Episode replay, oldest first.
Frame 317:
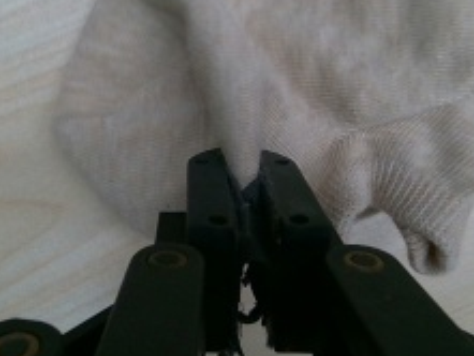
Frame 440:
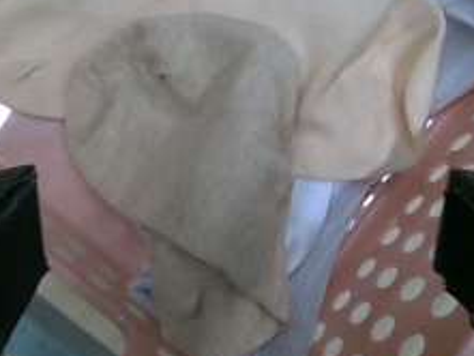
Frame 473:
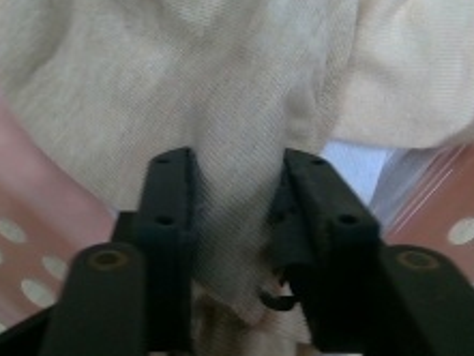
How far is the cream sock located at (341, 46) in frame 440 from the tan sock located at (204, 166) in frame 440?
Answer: 73 mm
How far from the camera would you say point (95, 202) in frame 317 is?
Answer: 132 mm
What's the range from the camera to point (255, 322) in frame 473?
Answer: 86 mm
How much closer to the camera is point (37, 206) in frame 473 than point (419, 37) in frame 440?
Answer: 47 mm
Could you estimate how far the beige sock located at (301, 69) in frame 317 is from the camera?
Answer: 111 mm
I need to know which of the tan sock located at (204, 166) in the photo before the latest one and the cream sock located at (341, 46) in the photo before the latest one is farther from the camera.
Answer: the cream sock
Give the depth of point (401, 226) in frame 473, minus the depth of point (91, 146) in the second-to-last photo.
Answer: -37 mm
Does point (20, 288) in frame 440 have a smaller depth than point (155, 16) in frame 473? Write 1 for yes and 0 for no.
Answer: 1
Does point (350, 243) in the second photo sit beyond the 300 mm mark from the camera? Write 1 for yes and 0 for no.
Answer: 0
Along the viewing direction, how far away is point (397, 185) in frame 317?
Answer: 103 mm
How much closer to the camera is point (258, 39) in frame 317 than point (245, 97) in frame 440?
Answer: 39 mm
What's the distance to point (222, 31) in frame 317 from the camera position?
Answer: 101 mm
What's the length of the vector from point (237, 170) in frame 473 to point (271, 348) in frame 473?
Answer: 39 mm
